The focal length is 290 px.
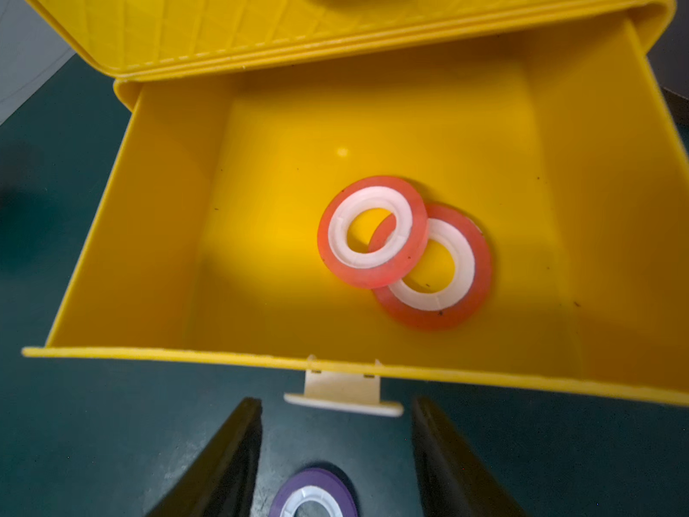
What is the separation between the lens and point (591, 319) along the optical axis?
12.1 centimetres

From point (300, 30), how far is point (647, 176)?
0.116m

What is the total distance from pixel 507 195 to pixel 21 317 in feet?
1.310

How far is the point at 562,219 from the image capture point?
136 millimetres

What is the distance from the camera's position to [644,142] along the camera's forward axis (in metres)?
0.096

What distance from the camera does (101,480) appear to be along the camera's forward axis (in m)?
0.193

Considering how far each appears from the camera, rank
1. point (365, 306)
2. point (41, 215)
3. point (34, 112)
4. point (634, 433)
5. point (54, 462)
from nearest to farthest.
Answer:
point (365, 306) < point (634, 433) < point (54, 462) < point (41, 215) < point (34, 112)

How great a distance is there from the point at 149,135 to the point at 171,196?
0.025 metres

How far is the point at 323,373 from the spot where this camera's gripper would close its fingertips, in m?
0.015

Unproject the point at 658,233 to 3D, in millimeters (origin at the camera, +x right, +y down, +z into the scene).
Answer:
(93, -7, 93)

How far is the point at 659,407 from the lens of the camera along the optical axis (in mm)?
182

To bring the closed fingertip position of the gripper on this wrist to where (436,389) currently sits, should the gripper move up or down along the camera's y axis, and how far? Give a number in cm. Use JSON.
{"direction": "down", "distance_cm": 3.0}

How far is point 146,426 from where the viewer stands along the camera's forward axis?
20.4 cm

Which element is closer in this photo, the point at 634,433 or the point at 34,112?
the point at 634,433

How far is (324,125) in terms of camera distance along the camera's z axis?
0.170 m

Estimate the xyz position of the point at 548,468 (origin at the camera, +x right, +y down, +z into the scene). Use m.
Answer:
(0.116, 0.112, 0.176)

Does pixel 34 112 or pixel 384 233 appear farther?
pixel 34 112

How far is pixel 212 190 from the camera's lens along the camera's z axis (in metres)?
0.160

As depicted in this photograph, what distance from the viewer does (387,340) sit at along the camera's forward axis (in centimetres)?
13.3

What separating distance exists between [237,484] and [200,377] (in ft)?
0.530

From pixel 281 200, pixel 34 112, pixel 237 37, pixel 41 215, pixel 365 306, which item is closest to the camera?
pixel 237 37

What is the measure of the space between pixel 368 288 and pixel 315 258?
30mm

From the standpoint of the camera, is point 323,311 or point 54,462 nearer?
point 323,311

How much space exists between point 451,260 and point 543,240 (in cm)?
4.2

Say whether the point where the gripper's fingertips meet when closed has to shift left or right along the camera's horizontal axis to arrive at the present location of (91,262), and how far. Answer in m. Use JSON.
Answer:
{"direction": "left", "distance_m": 0.087}

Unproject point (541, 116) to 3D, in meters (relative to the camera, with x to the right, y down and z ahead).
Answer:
(0.096, -0.065, 0.149)

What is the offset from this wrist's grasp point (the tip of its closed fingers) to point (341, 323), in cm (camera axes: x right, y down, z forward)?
(0.0, -2.1, 4.1)
